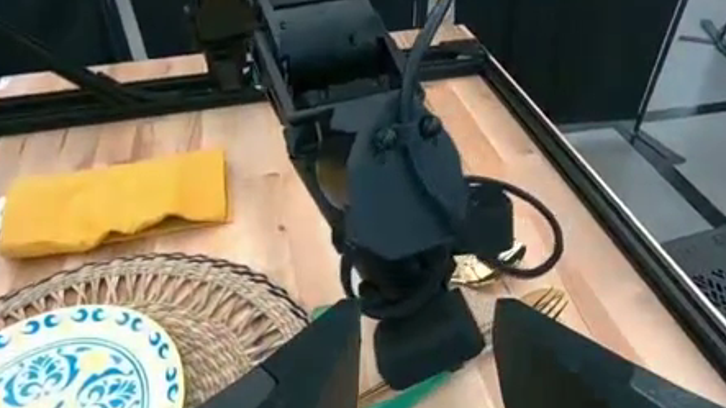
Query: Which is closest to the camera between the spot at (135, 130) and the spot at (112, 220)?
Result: The spot at (112, 220).
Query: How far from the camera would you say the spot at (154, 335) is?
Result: The spot at (154, 335) sits about 42.4 cm away.
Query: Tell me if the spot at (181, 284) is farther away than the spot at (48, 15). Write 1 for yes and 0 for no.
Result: 0
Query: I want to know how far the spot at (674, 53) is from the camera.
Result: I'd estimate 253.6 cm.
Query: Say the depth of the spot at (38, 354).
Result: Close to 42.5 cm.
